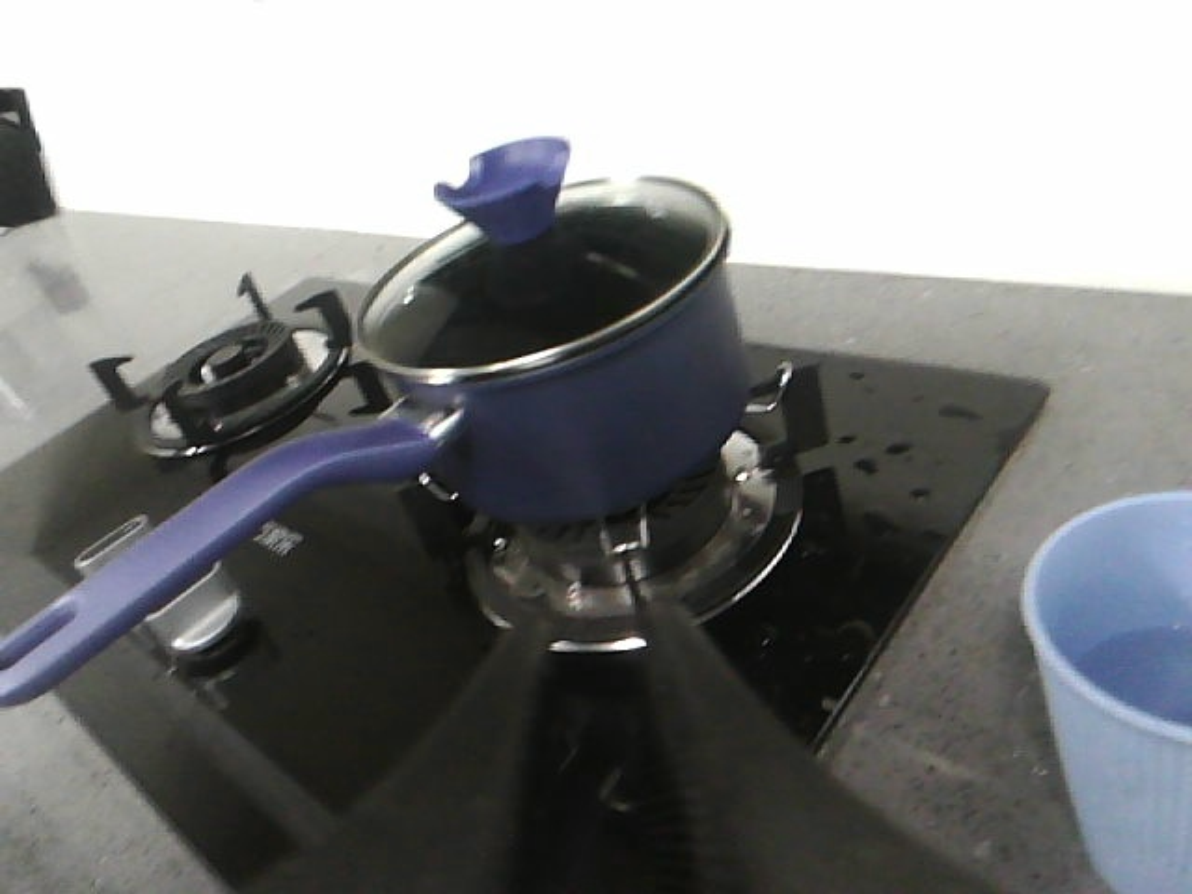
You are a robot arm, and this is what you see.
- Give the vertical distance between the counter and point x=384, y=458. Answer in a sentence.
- Its height is 13.7 centimeters.
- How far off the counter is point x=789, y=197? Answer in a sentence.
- Its height is 5.2 centimeters.
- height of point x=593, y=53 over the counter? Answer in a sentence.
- Its height is 15.8 centimeters.
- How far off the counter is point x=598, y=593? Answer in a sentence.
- Its height is 1.8 centimeters.
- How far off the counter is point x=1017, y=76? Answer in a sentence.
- Its height is 12.1 centimeters.
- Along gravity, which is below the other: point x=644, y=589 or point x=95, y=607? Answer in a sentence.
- Point x=644, y=589 is lower.
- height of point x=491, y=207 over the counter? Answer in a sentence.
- Its height is 18.7 centimeters.
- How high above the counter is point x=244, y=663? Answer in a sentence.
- It's 0.0 centimeters up.
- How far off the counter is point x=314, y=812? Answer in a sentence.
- It's 0.0 centimeters up.
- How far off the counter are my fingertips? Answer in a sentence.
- The tips are 21.4 centimeters up.
